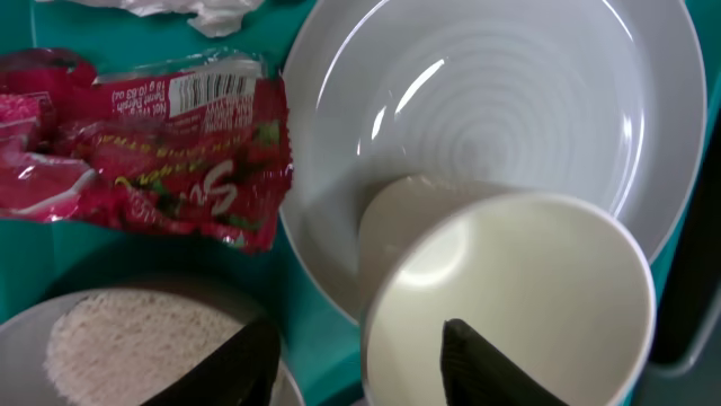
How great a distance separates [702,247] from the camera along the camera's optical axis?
17.4cm

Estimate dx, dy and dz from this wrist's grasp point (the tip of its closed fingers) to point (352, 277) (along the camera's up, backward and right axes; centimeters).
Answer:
(-0.1, -7.8, -0.4)

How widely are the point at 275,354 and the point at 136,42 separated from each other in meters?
0.13

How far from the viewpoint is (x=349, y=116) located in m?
0.16

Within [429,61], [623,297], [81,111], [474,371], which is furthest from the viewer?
[429,61]

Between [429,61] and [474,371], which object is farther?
[429,61]

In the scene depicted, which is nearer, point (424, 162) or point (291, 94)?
point (291, 94)

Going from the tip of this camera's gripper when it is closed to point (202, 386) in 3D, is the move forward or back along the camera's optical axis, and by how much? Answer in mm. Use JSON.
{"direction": "back", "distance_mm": 36}

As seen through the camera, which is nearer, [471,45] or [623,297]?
[623,297]

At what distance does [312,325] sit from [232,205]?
0.09m

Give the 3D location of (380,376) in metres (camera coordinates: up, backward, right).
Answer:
(-0.045, -0.095, 0.005)

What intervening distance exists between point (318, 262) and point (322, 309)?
0.03m

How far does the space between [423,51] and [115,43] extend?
123 millimetres

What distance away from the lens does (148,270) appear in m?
0.16

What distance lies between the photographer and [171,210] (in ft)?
0.37

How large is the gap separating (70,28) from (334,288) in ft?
0.48

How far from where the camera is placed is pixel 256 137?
0.374ft

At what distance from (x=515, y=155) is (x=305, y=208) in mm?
101

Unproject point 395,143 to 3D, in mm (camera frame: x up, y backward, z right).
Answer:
(27, -165, 15)

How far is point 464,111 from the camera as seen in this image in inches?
6.52

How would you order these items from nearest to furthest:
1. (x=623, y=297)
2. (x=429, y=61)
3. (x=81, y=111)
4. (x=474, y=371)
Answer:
(x=474, y=371) → (x=623, y=297) → (x=81, y=111) → (x=429, y=61)

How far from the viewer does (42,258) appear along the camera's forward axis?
0.504 feet

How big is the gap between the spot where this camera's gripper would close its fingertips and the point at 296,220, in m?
0.07

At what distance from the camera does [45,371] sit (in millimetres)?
153

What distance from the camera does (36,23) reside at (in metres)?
0.14

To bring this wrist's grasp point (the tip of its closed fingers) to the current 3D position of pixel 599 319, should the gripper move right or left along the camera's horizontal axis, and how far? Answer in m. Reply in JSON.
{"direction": "right", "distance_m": 0.071}

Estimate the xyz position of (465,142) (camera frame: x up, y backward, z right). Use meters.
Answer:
(0.028, -0.169, 0.048)
